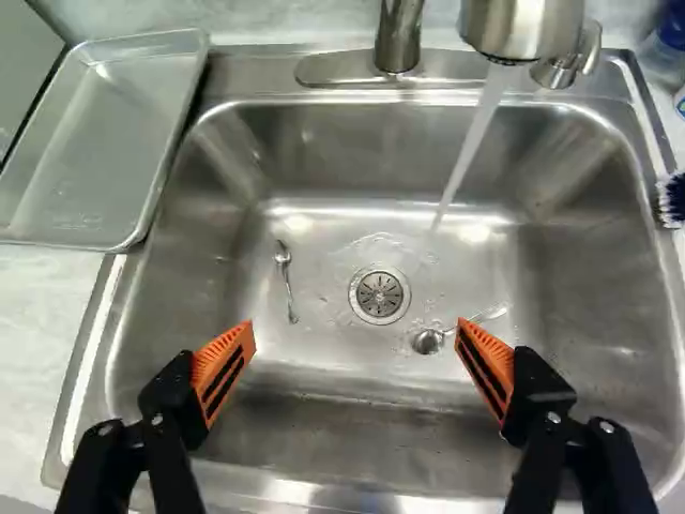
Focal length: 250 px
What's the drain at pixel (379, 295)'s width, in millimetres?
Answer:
roughly 107 millimetres
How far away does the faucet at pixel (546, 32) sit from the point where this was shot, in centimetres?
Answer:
roughly 10 centimetres
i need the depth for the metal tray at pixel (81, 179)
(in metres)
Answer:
roughly 0.28 metres
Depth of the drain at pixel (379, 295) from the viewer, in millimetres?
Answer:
roughly 447 millimetres
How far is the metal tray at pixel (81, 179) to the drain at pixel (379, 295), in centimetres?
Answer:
roughly 42 centimetres
